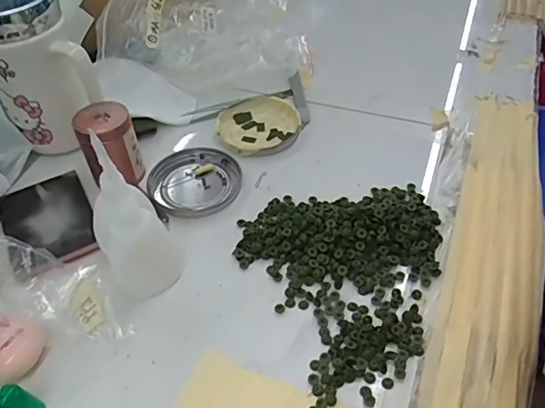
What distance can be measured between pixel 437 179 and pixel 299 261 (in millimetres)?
150

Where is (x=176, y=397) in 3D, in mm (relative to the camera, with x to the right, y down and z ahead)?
(-59, 119, 307)

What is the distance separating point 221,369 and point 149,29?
35.2cm

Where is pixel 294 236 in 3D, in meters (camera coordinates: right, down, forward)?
(0.016, 0.024, 0.376)

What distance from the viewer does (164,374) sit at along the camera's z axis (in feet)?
1.038

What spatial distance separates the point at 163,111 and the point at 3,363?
295 mm

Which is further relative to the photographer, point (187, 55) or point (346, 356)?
point (187, 55)

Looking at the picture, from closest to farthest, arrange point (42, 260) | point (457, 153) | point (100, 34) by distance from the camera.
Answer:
point (42, 260) < point (457, 153) < point (100, 34)

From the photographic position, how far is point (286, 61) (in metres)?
0.546

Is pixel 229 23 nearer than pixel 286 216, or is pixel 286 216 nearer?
pixel 286 216

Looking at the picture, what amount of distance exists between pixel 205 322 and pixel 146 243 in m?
0.067

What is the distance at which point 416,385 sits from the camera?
0.996 feet

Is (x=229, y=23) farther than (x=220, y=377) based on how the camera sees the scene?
Yes

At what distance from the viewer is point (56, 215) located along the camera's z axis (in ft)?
1.342

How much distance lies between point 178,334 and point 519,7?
2.045ft

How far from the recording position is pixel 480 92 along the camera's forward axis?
0.517 m

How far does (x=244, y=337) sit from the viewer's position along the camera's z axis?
33.4 cm

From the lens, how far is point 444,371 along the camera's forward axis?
1.002ft

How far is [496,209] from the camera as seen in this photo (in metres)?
0.400

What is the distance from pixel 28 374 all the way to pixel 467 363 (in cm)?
27.2

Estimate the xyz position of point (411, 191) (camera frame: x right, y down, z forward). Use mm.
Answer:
(117, -11, 418)

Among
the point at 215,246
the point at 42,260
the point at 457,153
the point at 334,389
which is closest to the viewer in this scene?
the point at 334,389

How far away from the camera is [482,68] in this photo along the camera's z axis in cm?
55.5
